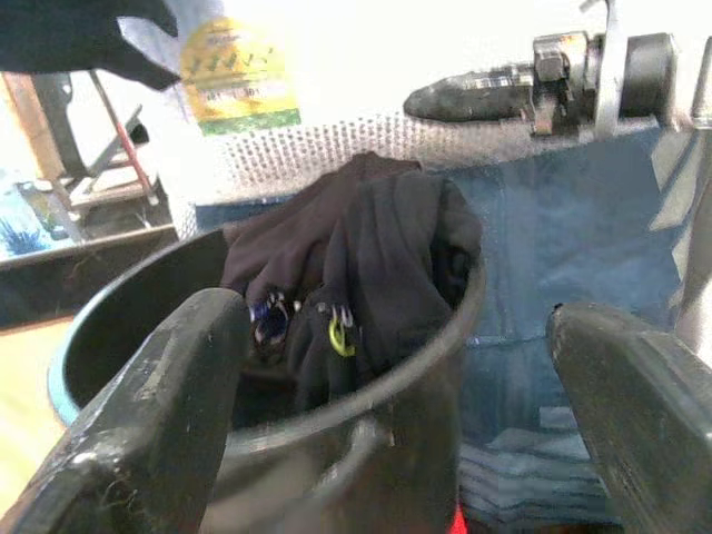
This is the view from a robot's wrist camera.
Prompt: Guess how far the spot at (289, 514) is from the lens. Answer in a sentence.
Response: The range from the camera to the spot at (289, 514) is 21.3 centimeters.

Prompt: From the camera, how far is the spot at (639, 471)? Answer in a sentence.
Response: In this image, the depth of the spot at (639, 471) is roughly 7.0 centimeters.

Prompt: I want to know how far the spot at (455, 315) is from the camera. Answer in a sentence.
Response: The spot at (455, 315) has a depth from the camera of 25.5 centimeters.

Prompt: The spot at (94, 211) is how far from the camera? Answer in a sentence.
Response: The camera sees the spot at (94, 211) at a depth of 67.8 centimeters.

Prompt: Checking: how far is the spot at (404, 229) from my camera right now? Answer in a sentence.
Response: In this image, the depth of the spot at (404, 229) is roughly 28.5 centimeters.

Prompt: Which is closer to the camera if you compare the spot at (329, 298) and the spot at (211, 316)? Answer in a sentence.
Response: Of the spot at (329, 298) and the spot at (211, 316), the shallower in depth is the spot at (211, 316).

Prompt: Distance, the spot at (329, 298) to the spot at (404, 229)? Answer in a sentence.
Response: Between the spot at (329, 298) and the spot at (404, 229), the distance is 6.7 centimeters.

